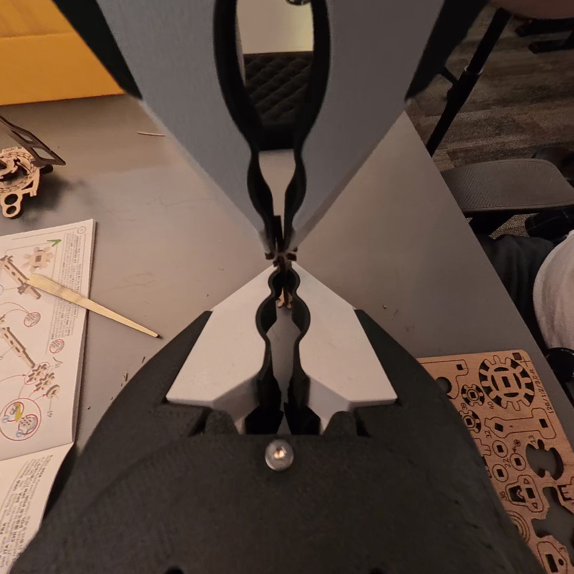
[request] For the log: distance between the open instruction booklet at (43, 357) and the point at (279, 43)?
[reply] 40.1 centimetres.
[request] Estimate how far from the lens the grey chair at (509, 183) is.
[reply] 35.4 centimetres.
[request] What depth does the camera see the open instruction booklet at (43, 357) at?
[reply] 14.8 centimetres.
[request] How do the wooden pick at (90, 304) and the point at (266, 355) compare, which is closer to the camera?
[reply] The point at (266, 355).
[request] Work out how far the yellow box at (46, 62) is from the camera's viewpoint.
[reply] 21.8 centimetres.
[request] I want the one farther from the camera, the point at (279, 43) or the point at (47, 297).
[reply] The point at (279, 43).
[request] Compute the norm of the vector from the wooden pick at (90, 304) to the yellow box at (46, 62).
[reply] 23.9 centimetres.
